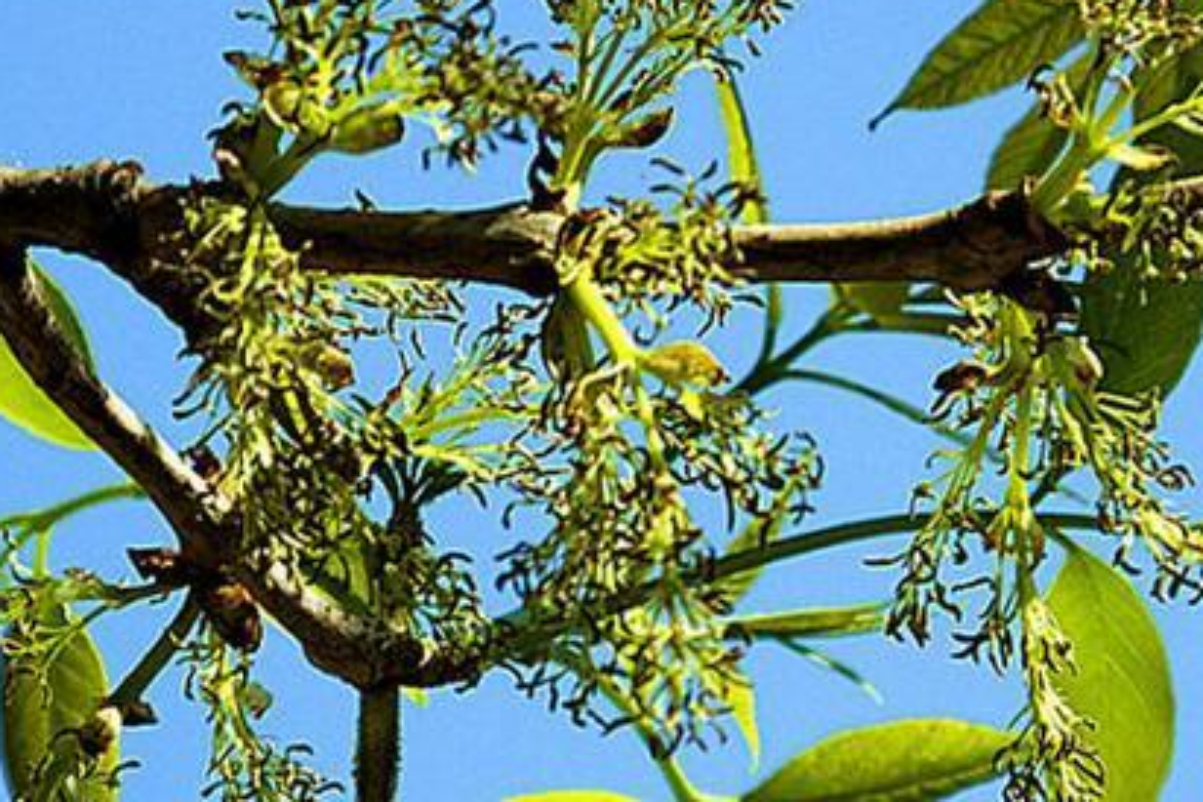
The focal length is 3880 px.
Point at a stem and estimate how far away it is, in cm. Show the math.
Position in the image: (876, 399)
Edges: (788, 370), (964, 437)
Span in the image = √((964 − 788)² + (437 − 370)²) = 188 px
Real span ≈ 2.6 cm
Distance = focal length × real span ÷ span in the image = 3880 × 2.6 ÷ 188 = 53.7 cm
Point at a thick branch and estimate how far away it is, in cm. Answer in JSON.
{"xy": [180, 487], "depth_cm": 43.3}
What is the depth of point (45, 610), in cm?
46.6
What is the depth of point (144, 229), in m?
0.411
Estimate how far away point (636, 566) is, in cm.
39.7
